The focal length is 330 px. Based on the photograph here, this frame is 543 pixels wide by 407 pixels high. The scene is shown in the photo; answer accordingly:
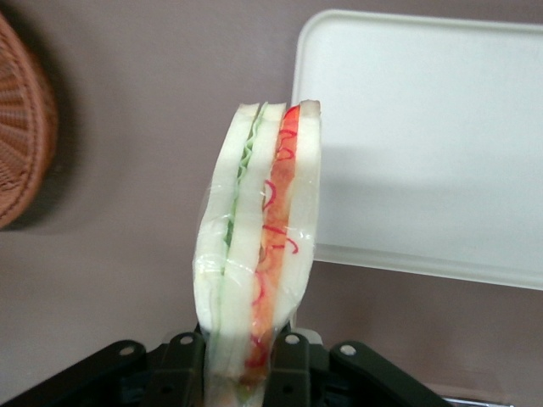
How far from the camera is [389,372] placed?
0.318 feet

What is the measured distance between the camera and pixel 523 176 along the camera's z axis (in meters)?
0.348

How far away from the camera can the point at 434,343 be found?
418mm

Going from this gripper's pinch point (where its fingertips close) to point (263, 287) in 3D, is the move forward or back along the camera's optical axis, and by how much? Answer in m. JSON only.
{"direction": "back", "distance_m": 0.037}

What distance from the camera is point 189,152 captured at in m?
0.383

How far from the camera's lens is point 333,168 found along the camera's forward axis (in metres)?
0.366

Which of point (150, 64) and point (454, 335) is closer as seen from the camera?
point (150, 64)

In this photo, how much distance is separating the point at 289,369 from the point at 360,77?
0.314 m

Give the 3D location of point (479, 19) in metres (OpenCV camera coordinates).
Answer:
(0.197, -0.180, 0.313)

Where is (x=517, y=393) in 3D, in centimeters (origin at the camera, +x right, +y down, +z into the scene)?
(31.4, 24.0, 42.5)

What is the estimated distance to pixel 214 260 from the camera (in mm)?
134

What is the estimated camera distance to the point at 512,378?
1.376 ft

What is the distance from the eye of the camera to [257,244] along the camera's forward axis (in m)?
0.136

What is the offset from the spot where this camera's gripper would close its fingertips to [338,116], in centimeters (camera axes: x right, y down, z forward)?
(8.1, -15.0, 18.6)

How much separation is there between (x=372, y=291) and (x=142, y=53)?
38.4 centimetres

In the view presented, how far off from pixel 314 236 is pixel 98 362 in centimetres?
9.0

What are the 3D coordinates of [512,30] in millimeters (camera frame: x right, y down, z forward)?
(226, -168, 312)

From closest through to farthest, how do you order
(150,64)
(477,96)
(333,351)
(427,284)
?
(333,351) → (477,96) → (150,64) → (427,284)

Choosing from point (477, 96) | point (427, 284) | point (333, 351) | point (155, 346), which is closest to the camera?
point (333, 351)

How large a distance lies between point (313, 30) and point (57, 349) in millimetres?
562

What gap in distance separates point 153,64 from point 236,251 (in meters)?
0.306

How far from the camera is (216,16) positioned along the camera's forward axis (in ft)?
1.109

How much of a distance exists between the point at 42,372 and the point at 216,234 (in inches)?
21.91

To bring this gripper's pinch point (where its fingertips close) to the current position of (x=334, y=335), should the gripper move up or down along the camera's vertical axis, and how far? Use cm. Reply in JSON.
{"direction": "down", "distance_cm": 11.6}

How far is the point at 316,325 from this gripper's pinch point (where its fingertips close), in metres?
0.293

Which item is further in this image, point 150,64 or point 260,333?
point 150,64

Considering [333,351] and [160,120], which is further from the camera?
[160,120]
